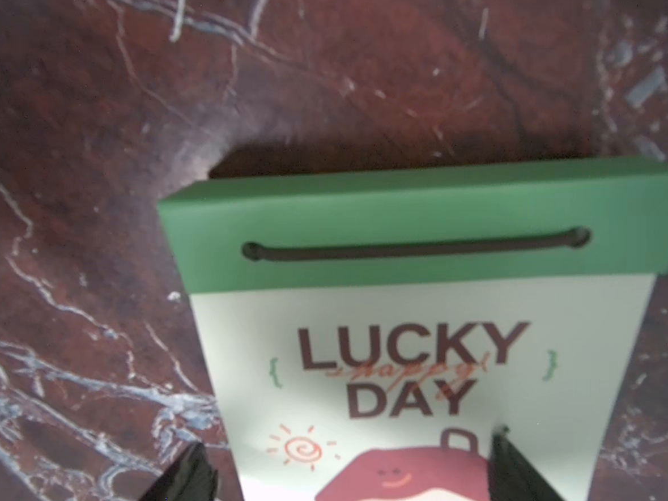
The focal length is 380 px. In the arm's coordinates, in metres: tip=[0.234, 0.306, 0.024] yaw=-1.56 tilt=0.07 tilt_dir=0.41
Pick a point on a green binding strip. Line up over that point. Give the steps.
Green binding strip: at (633, 199)
Going straight down, the gripper lands at: (348, 454)
Gap right in the picture ~ 0.047 m
Gap up in the picture ~ 0.065 m
Picture right, in the arm's axes = (cos(yaw), sin(yaw)) = (cos(-1.56), sin(-1.56)) = (0.011, -1.000)
Picture up, in the arm's axes = (-sin(yaw), cos(yaw)) = (1.000, 0.011)
Move = gap right * picture right + gap up * picture up = 0.047 * (0.011, -1.000) + 0.065 * (1.000, 0.011) = (0.066, -0.046) m
Target = tip + move = (0.234, 0.306) + (0.066, -0.046) = (0.300, 0.260) m
Length of the move = sqrt(0.066**2 + (-0.046)**2) = 0.080 m
Lined up before the move (within 0.02 m)? 0.080 >= 0.02, so no
